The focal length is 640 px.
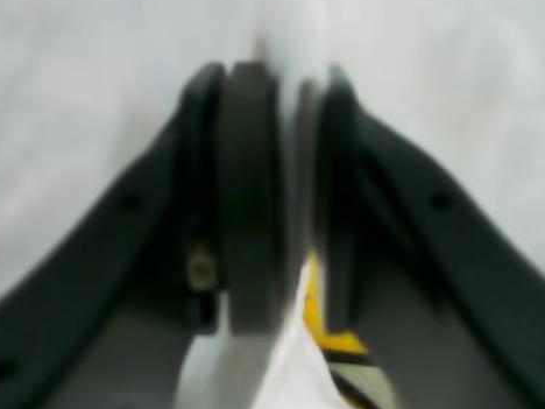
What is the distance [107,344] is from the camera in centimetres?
6.9

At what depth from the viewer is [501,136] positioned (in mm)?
193

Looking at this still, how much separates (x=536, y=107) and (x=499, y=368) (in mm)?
151

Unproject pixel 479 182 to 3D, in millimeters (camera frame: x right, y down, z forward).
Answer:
(64, -7, 195)

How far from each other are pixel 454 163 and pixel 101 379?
151 millimetres

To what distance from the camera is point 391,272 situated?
3.31 inches

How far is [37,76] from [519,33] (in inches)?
6.06

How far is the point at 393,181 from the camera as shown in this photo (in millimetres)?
86

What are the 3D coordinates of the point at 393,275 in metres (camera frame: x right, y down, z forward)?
(0.016, 0.009, 0.084)

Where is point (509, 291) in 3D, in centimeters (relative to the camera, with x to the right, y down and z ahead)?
(2.5, 0.9, 6.9)

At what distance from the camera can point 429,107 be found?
198mm

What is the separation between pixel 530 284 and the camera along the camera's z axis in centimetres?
7.0

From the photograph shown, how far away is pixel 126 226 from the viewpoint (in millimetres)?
80

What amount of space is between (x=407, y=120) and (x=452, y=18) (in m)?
0.04

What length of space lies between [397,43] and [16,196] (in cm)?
13.2

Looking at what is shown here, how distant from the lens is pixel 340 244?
96mm

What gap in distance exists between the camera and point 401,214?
0.08 meters
